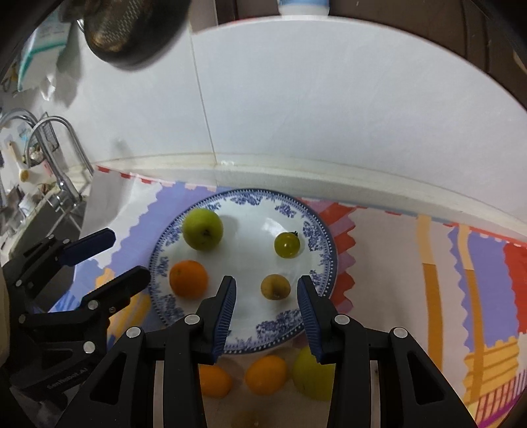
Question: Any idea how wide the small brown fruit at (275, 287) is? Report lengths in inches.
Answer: Approx. 1.1 inches

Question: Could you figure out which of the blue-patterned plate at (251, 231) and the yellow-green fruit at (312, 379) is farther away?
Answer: The blue-patterned plate

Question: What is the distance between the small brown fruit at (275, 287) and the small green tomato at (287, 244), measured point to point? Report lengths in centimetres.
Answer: Approx. 5.4 centimetres

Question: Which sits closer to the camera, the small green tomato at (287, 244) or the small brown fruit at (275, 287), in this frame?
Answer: The small brown fruit

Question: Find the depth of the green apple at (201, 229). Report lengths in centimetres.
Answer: Approx. 21.5 centimetres

